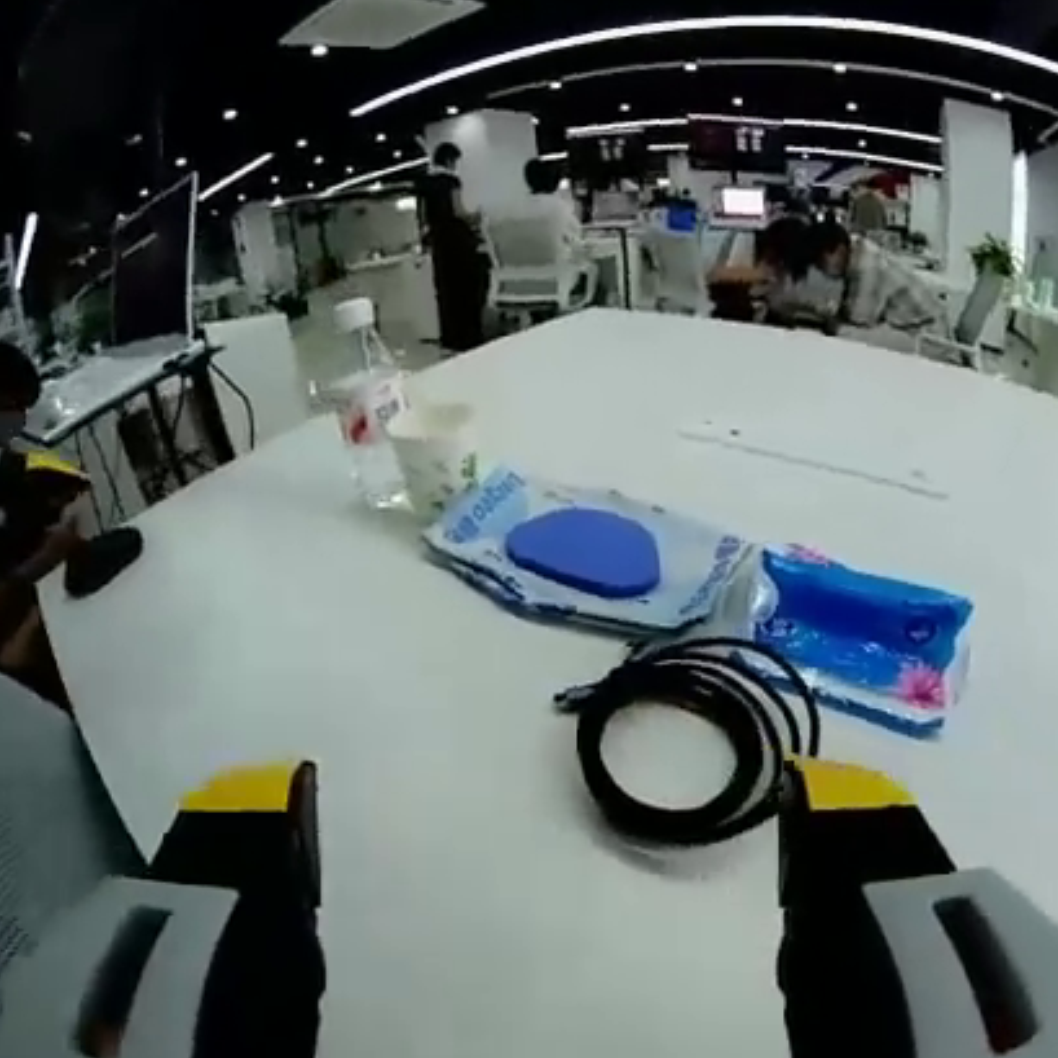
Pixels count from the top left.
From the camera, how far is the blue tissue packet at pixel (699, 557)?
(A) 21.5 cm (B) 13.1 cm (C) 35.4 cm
(C)
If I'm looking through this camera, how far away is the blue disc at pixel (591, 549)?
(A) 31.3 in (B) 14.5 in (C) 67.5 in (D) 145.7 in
(B)
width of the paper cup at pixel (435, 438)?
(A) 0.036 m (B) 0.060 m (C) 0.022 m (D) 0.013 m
(B)
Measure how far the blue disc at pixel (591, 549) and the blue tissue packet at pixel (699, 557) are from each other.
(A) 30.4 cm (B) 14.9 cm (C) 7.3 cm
(C)
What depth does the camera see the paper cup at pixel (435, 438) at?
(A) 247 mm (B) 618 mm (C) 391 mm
(C)
